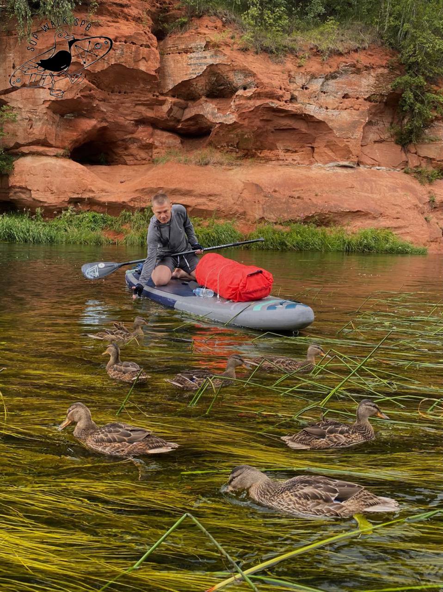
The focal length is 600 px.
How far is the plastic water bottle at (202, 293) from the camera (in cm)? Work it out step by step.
Edges: (192, 290), (214, 294)
Actual span ≈ 29.8 cm
Span in pixels = √((214 - 192)² + (294 - 290)²) = 22 px
Depth = focal length × actual span / span in pixels = 600 × 29.8 / 22 = 812.7 cm
